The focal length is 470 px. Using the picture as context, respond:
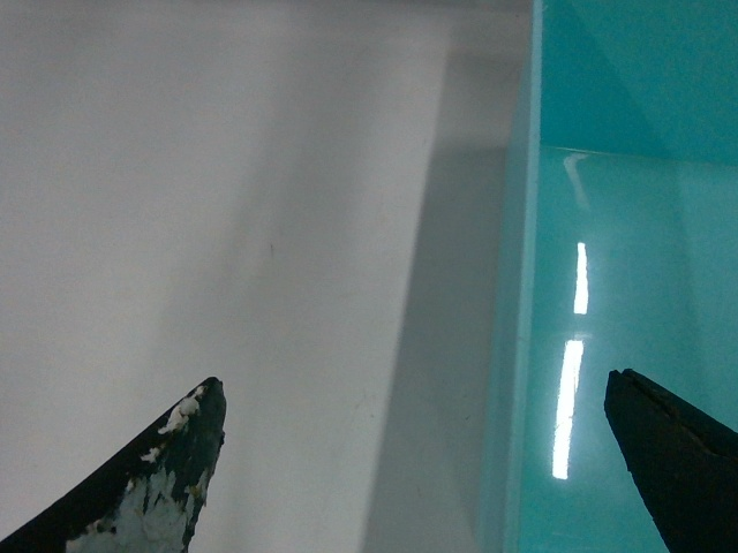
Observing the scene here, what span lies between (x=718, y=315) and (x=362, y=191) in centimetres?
19.7

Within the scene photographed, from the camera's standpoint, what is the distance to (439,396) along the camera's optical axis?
21.6cm

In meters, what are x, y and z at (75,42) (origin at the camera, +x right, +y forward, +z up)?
(-0.229, 0.352, 0.185)

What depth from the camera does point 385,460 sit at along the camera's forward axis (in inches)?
8.02

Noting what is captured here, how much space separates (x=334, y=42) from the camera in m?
0.34

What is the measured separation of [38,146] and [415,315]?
0.27 meters

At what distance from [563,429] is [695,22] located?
186 mm

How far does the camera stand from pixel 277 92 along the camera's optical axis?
31.7 cm

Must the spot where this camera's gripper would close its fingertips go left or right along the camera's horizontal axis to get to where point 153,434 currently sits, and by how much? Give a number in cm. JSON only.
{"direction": "left", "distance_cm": 4.6}

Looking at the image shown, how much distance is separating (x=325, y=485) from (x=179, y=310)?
0.385 feet

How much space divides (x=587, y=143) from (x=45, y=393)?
12.40 inches

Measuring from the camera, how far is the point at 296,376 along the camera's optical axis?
0.732 feet

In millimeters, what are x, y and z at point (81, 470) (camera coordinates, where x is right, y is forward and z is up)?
(-132, 207, -83)

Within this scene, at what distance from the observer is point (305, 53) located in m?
0.34

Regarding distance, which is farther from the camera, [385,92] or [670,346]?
[385,92]

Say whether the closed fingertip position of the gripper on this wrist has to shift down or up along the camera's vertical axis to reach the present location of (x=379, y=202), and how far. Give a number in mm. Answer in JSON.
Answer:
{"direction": "up", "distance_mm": 71}

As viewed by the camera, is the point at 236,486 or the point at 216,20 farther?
the point at 216,20

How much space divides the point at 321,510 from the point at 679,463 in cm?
15.2

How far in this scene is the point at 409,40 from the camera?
1.105 ft

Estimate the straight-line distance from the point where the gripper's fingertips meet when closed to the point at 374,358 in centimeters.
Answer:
12.7

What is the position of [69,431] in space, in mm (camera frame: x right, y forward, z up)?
(-143, 215, -68)

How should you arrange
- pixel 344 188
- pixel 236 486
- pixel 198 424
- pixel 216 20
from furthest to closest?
pixel 216 20 → pixel 344 188 → pixel 236 486 → pixel 198 424

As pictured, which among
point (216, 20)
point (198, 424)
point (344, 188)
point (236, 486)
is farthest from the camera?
point (216, 20)

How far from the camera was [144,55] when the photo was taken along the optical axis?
34.1cm

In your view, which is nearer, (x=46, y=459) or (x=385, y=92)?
(x=46, y=459)

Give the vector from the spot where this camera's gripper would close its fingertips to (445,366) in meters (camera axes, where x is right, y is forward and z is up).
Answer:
(0.024, 0.122, -0.016)

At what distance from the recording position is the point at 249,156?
29.1 centimetres
